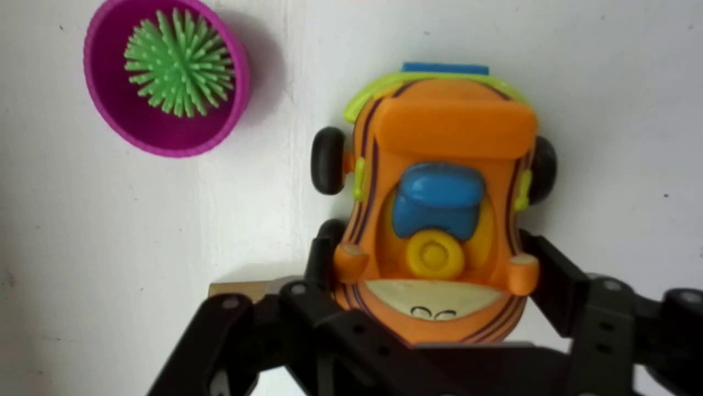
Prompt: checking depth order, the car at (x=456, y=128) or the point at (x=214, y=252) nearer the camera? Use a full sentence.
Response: Between the car at (x=456, y=128) and the point at (x=214, y=252), the one more in the foreground is the car at (x=456, y=128).

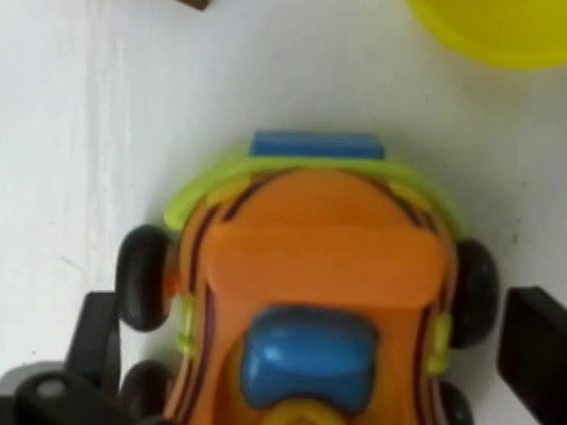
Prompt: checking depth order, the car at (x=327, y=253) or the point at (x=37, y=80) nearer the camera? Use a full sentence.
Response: Between the car at (x=327, y=253) and the point at (x=37, y=80), the one more in the foreground is the car at (x=327, y=253).

